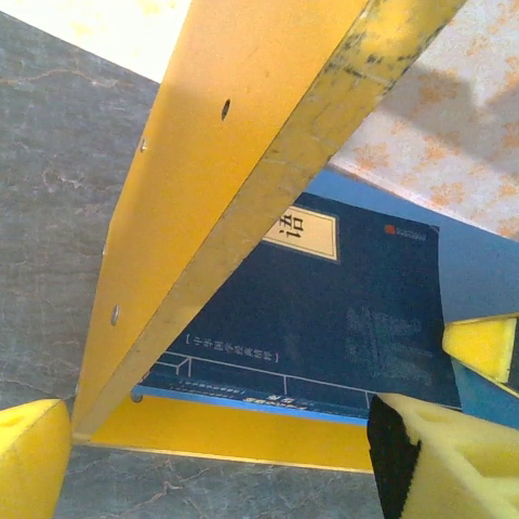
Quick one, camera's view: which side of the navy book is farther from the gripper, left or right?
A. right
B. left
A
Which direction in the camera image, right or left, would you advise sending the gripper so it ends up farther from the navy book?
A. right
B. left
B
